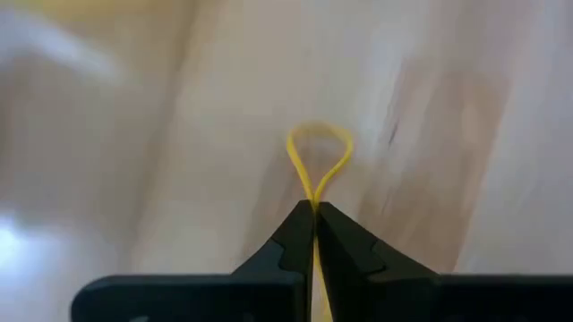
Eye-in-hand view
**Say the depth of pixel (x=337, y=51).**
~12.7 centimeters.

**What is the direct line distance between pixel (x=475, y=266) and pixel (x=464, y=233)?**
~1.4 centimeters.

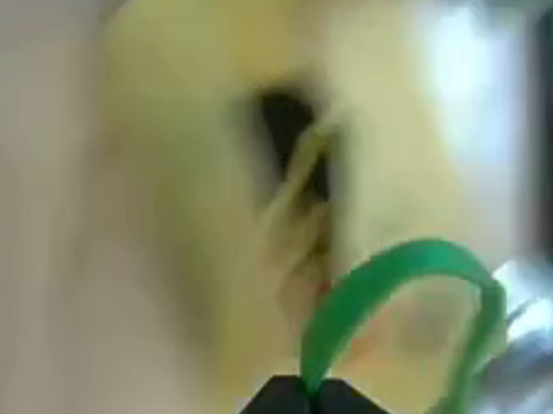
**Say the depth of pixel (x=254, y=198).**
~25.3 centimeters.

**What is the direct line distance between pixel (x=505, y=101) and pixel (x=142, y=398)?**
~34.0 centimeters.

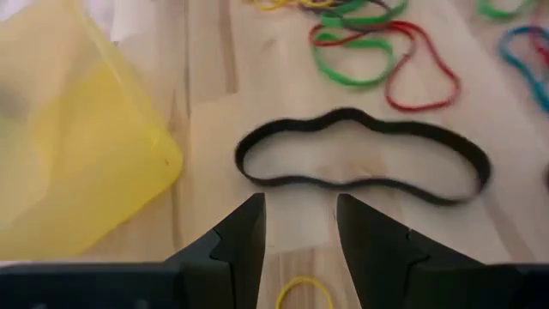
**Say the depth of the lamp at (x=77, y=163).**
~22.6 centimeters.

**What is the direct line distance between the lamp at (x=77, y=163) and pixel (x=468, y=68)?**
~30.5 centimeters.

